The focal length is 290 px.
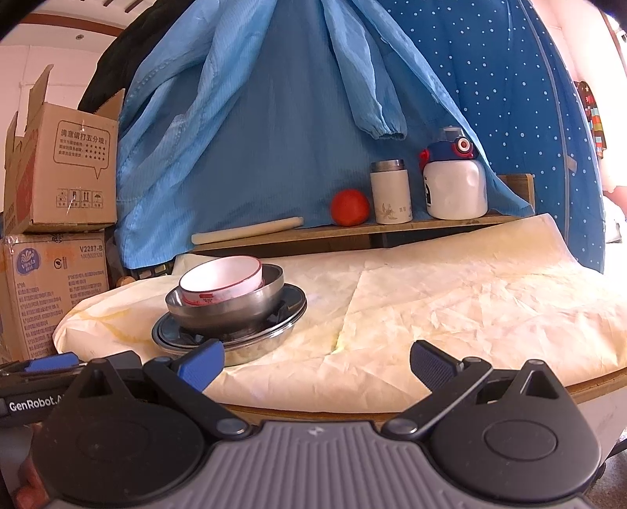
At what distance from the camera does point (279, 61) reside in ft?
1.610

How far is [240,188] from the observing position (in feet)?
1.888

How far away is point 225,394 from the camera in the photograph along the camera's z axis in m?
0.186

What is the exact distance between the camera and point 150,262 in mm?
495

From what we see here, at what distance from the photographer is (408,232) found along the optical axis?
19.83 inches

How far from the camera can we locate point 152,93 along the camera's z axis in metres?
0.394

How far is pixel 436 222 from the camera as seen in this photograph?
451 millimetres

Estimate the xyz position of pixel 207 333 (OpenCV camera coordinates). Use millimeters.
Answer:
(-102, 56, 249)

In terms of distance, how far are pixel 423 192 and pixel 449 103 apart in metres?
0.175

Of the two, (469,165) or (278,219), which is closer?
(469,165)

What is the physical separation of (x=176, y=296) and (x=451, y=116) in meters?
0.520

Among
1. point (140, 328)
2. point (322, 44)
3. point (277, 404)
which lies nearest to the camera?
point (277, 404)

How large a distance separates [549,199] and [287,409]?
619 millimetres

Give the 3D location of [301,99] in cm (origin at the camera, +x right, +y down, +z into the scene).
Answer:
(-3.2, -34.4, 50.3)

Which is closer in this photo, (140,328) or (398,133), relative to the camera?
(140,328)

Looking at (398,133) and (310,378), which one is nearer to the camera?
(310,378)

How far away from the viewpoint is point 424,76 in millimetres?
405

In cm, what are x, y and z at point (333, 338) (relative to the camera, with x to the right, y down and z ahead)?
(1.5, 6.1, 26.4)

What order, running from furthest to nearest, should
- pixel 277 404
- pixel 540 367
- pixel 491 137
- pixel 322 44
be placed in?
1. pixel 491 137
2. pixel 322 44
3. pixel 277 404
4. pixel 540 367

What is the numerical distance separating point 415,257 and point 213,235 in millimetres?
391

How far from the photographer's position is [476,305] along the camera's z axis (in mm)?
268

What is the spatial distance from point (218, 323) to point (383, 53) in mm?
535

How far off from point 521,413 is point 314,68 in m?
0.590
